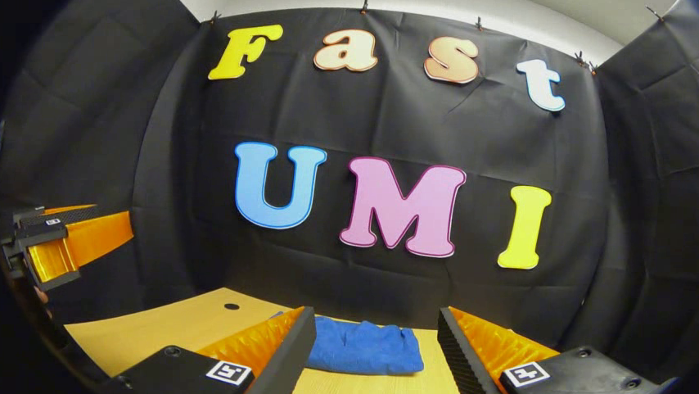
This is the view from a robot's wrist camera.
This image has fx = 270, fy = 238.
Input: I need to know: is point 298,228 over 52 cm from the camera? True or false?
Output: true
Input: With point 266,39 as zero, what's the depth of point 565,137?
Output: -18.1 cm
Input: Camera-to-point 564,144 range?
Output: 63.7 cm
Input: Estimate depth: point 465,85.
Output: 70.8 cm
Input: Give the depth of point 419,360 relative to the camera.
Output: 51.6 cm
